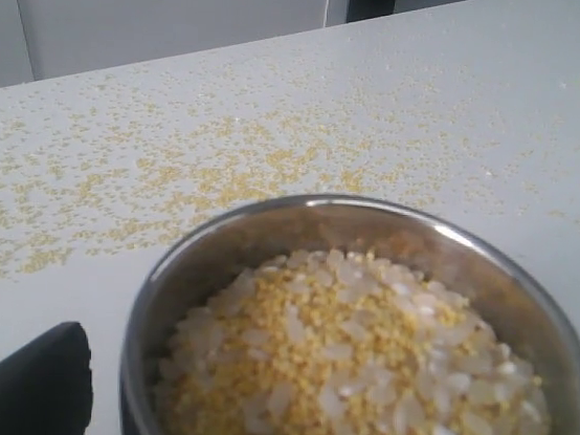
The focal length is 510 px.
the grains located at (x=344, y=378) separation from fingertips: 4.4 cm
